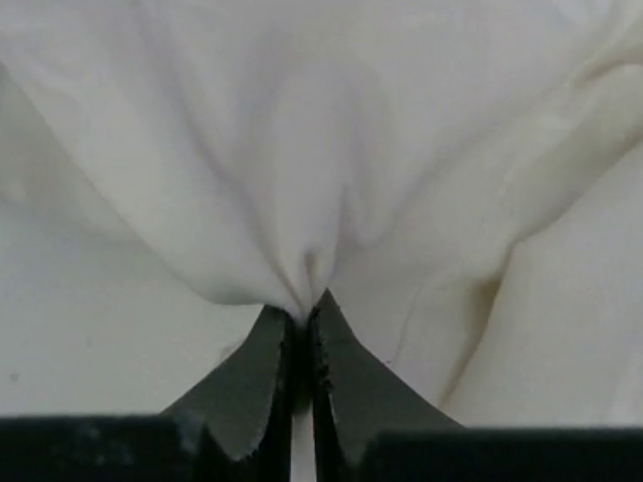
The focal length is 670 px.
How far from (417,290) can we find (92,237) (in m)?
0.142

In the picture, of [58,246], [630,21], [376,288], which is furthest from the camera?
[58,246]

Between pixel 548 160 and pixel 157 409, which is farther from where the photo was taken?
pixel 157 409

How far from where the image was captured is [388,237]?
0.827 ft

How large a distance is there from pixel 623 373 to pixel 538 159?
3.28 inches

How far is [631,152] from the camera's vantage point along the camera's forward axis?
0.233m

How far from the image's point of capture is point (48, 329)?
0.310 metres

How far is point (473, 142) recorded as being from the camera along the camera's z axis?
0.795 feet

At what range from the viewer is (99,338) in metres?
0.307

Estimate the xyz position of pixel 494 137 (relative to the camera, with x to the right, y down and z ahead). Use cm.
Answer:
(6.3, -3.8, 24.2)

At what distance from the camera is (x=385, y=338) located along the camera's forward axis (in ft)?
0.895

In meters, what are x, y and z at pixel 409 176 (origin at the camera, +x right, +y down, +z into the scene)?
(0.031, -0.023, 0.239)

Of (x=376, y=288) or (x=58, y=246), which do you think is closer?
(x=376, y=288)

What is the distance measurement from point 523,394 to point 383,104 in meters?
0.118

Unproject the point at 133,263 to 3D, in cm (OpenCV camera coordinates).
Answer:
(-8.2, 1.0, 29.2)

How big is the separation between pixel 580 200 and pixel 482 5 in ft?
0.254

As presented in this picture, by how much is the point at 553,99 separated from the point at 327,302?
14.6 centimetres

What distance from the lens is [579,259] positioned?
23.9 centimetres

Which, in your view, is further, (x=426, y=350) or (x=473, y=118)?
(x=426, y=350)

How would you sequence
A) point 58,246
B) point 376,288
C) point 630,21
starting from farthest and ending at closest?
point 58,246
point 376,288
point 630,21

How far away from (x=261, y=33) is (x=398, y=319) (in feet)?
0.400

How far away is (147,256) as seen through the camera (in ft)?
0.953

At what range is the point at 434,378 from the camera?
0.898 ft
